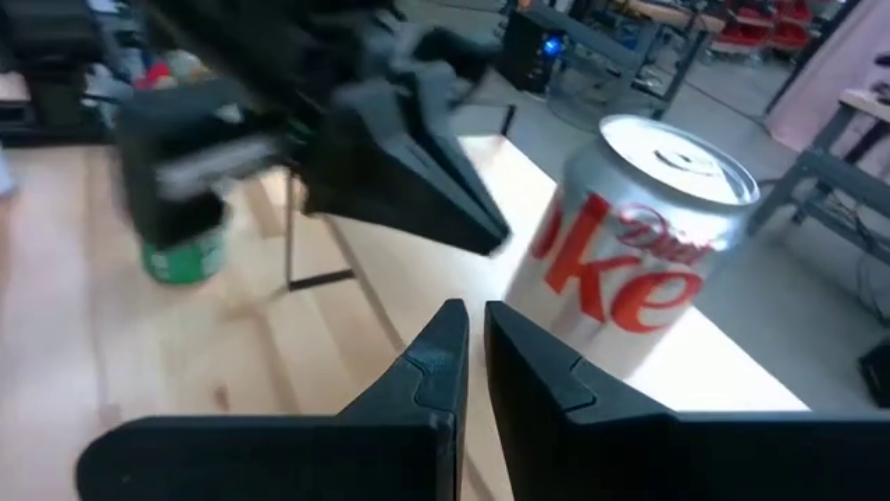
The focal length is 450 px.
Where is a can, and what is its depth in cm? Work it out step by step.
Pixel: (641, 228)
Endpoints: (558, 188), (701, 287)
Apparent size = sqrt((701 - 558)^2 + (287 - 188)^2) = 174 px
Actual size: about 6.1 cm
Depth = focal length * actual size / apparent size = 450 * 6.1 / 174 = 15.8 cm
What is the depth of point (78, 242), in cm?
40.1
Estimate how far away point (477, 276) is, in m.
0.271
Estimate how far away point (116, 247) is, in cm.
40.8
